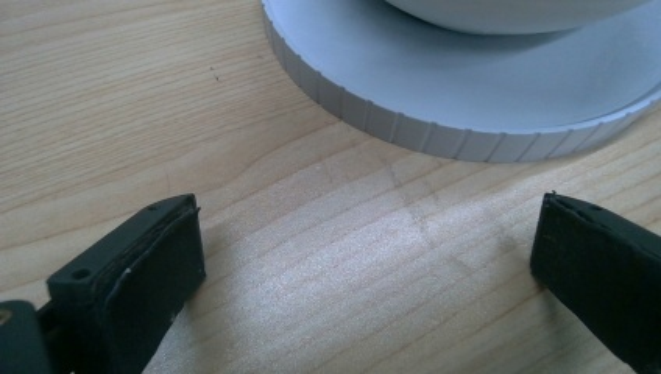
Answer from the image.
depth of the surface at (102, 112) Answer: About 5.5 in
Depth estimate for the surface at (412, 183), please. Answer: About 4.9 in
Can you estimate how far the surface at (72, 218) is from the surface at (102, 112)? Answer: About 1.8 in
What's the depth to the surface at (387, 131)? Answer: About 5.0 in
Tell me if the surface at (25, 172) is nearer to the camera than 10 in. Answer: Yes
